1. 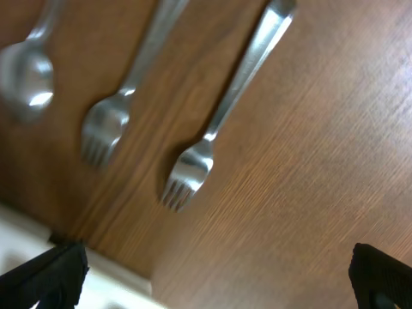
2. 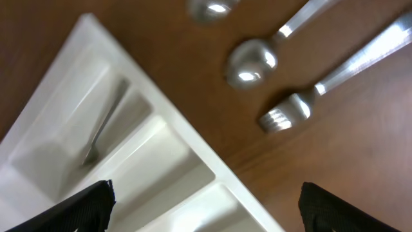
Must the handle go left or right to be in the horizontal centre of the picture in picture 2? left
